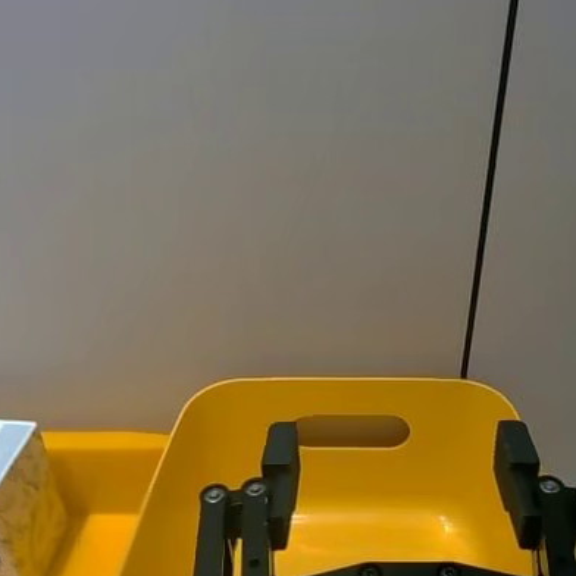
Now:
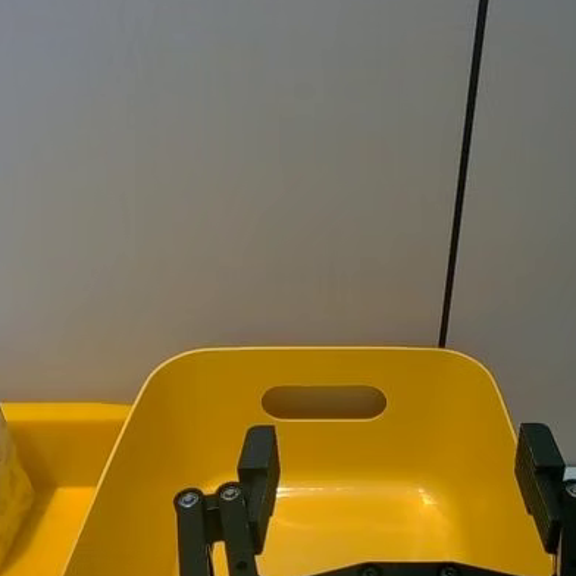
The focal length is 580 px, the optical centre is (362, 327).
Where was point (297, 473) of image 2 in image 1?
[323, 500]
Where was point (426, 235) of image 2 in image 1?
[450, 273]
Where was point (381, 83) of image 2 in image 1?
[410, 133]
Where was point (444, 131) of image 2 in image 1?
[468, 177]
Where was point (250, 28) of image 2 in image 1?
[291, 85]
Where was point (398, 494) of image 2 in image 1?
[420, 521]
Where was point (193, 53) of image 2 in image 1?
[237, 108]
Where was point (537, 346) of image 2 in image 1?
[554, 377]
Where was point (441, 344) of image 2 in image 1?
[462, 375]
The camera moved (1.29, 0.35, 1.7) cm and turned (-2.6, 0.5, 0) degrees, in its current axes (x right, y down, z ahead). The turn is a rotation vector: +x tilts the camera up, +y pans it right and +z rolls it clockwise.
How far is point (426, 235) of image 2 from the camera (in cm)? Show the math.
Same point in image 1: (450, 273)
Lens distortion: small
With the camera's turn undone = (450, 273) rotated by (2.6, -0.5, 0) degrees = (445, 246)
Parallax in x = 445 - 426 = 19 px
Pixels from centre = 445 - 362 = 83 px
Depth = (focal length * move right - pixels from centre * move ahead) / parallax = (580 * 1.29 - 83 * 1.7) / 19 = (748.2 - 141.1) / 19 = 607.1 / 19 = 32.0 cm
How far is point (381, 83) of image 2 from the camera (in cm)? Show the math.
Same point in image 1: (410, 133)
Lens distortion: small
With the camera's turn undone = (410, 133) rotated by (2.6, -0.5, 0) degrees = (406, 103)
Parallax in x = 406 - 381 = 25 px
Pixels from centre = 406 - 362 = 44 px
Depth = (focal length * move right - pixels from centre * move ahead) / parallax = (580 * 1.29 - 44 * 1.7) / 25 = (748.2 - 74.8) / 25 = 673.4 / 25 = 26.9 cm
